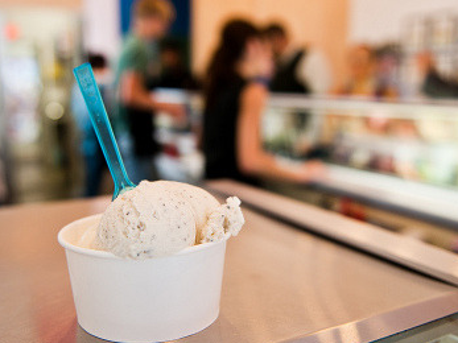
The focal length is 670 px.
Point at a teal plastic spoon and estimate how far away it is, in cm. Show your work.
Location: (103, 128)
Edges: (82, 65), (124, 190)
Apparent size = √((124 - 82)² + (190 - 65)²) = 132 px
Physical size ≈ 7.8 cm
Depth = focal length × physical size / apparent size = 670 × 7.8 / 132 = 39.6 cm
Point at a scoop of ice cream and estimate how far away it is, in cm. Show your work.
Location: (163, 220)
Edges: (85, 232), (240, 210)
Apparent size = √((240 - 85)² + (232 - 210)²) = 157 px
Physical size ≈ 8.2 cm
Depth = focal length × physical size / apparent size = 670 × 8.2 / 157 = 35.0 cm
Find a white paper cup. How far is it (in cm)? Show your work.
Location: (143, 289)
Edges: (70, 281), (219, 298)
Apparent size = √((219 - 70)² + (298 - 281)²) = 150 px
Physical size ≈ 8.1 cm
Depth = focal length × physical size / apparent size = 670 × 8.1 / 150 = 36.2 cm
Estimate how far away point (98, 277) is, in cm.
35.9
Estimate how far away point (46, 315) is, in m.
0.40
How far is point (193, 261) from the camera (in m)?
0.36
